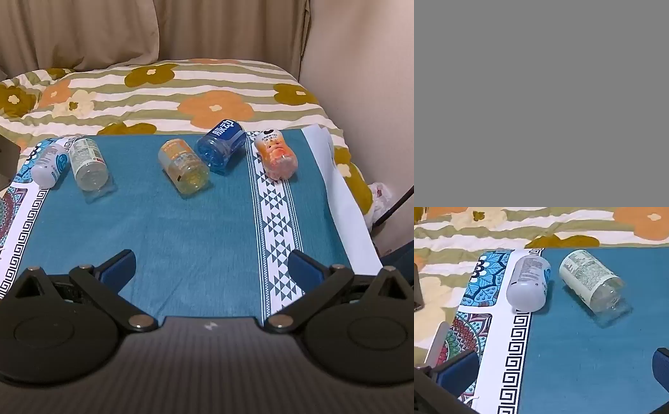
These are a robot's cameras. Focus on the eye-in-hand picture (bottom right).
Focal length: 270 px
### Based on this photo, what's the distance between the white cup located at 528,282 and the white label located at 592,282? I need it in millimetres. Roughly is fine.
92 millimeters

### please estimate depth for the surface at 438,358
I need it in millimetres. Roughly is fine.
381 millimeters

### Could you estimate how far the white label located at 592,282 is from the camera? I need it in millimetres. Roughly is fine.
374 millimeters

### How far back from the lens is the teal tablecloth located at 606,358? I need it in millimetres. Roughly is fine.
359 millimeters

### What's the camera depth reading for the white cup located at 528,282? I need it in millimetres. Roughly is fine.
395 millimeters

